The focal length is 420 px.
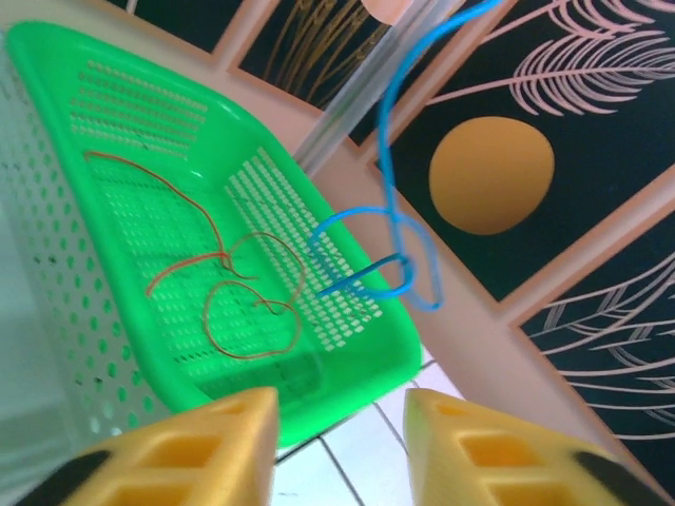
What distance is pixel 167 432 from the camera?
0.071 metres

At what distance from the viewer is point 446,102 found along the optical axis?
65.7cm

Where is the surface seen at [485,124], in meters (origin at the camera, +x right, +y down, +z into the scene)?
(0.226, -0.196, 0.625)

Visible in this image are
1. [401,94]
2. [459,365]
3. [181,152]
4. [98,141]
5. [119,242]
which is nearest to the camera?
[119,242]

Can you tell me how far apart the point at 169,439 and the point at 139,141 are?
0.431 metres

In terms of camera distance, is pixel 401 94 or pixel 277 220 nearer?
pixel 277 220

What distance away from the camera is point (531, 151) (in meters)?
0.591

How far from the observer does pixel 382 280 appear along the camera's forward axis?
0.409m

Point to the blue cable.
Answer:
[384, 127]

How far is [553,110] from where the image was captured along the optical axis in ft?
1.888

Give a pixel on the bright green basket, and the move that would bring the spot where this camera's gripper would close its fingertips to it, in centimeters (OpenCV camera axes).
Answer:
(348, 369), offset (1.1, 7.4, 30.1)

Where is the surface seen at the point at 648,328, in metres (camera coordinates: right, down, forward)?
(0.391, 0.091, 0.516)

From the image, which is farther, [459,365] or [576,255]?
[459,365]

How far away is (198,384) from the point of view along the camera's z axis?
0.997 feet

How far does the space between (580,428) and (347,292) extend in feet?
1.304

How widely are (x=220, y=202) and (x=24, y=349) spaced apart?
0.280m

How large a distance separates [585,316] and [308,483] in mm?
438

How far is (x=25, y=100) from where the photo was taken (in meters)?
0.277

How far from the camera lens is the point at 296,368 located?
0.386 m
